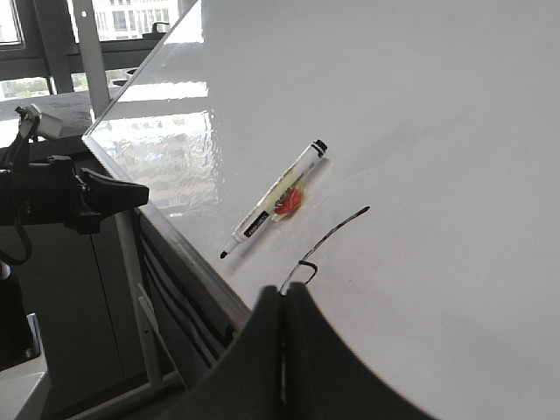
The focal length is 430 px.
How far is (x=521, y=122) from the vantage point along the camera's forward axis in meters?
0.302

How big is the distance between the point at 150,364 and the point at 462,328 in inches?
49.01

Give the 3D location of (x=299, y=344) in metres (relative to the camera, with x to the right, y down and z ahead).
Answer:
(0.003, 0.027, 0.082)

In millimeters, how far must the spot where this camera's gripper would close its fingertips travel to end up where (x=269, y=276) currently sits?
255

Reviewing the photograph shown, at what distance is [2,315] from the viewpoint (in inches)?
17.23

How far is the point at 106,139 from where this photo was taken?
2.711 ft

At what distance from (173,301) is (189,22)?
58.3cm

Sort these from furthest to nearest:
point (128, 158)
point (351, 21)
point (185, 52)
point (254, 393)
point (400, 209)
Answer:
point (185, 52), point (128, 158), point (351, 21), point (400, 209), point (254, 393)

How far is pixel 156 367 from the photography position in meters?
1.318

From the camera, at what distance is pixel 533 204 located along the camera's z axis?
26.6 cm

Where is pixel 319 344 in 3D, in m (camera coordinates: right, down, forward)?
(0.007, 0.027, 0.081)

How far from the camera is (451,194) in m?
0.303

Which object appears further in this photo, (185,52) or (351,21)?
(185,52)

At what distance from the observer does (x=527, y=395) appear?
0.709 ft

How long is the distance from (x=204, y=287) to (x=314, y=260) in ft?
0.398

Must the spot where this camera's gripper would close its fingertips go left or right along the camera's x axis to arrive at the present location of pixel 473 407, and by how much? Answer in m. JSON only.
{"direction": "right", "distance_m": 0.100}

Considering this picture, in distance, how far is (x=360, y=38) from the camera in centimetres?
47.3

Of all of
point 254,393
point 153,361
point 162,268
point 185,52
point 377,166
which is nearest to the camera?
point 254,393

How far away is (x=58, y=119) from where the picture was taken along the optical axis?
420 mm

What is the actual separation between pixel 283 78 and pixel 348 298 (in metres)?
0.325

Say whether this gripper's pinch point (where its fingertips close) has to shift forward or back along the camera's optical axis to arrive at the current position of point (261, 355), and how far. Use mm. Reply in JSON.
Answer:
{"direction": "back", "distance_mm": 40}

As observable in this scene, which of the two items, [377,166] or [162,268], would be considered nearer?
[377,166]

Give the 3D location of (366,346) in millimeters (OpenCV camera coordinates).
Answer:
(54, 95, 282)

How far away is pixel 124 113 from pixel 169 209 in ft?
1.267

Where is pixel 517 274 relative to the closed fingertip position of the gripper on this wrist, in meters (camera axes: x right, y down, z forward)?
(0.134, 0.011, 0.132)

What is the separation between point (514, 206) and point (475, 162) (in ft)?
0.155

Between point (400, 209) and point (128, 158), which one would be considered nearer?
point (400, 209)
